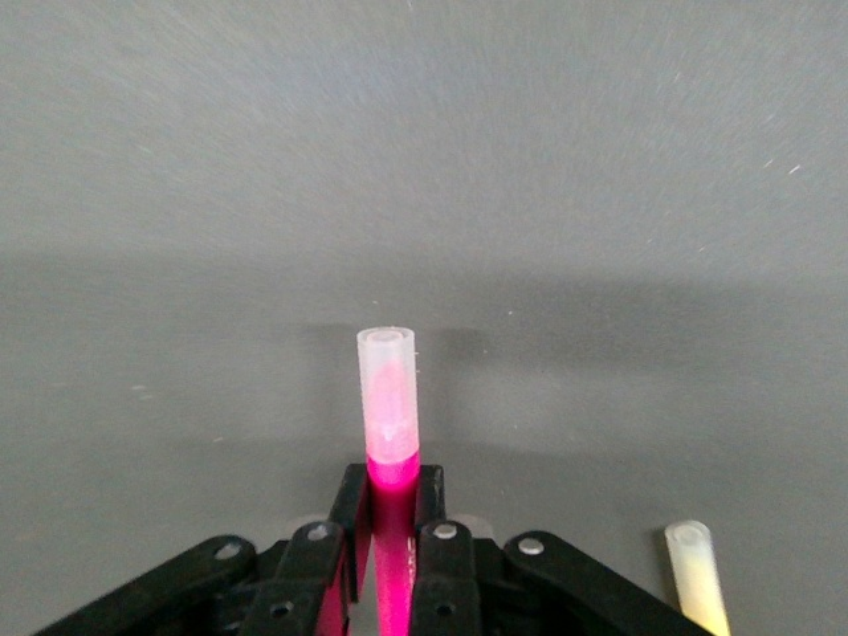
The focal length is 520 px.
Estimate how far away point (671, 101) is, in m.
0.16
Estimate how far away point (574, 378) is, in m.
0.18
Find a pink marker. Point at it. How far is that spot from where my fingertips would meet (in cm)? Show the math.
Where the fingertips would meet: pixel (395, 517), depth ≈ 16.4 cm
Pink marker: pixel (387, 347), depth ≈ 14.2 cm
Forward = object depth - fingertip depth = 14.2 - 16.4 = -2.2 cm
Right of the fingertips ≈ -0.1 cm
Down from the fingertips ≈ -5.6 cm
Straight-line distance = √(forward² + right² + down²) = √((-2.2)² + (-0.1)² + (-5.6)²) = 6.0 cm
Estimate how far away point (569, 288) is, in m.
0.17
